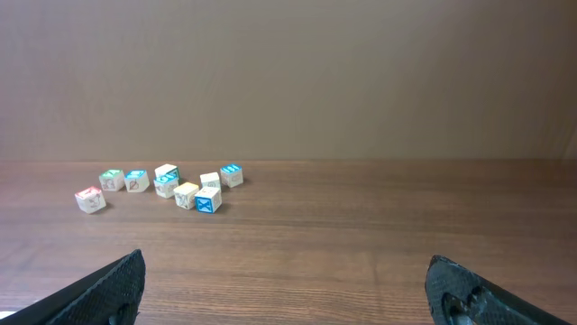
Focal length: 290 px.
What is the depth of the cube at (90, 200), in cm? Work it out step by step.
Real size ≈ 4.0 cm
Edge pixels: (86, 189), (95, 210)
Apparent size = √((95 − 86)² + (210 − 189)²) = 23 px
Distance = focal length × real size ÷ apparent size = 290 × 4.0 ÷ 23 = 50.4 cm
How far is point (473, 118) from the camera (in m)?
0.587
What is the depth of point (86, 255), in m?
0.380
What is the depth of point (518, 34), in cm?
51.9
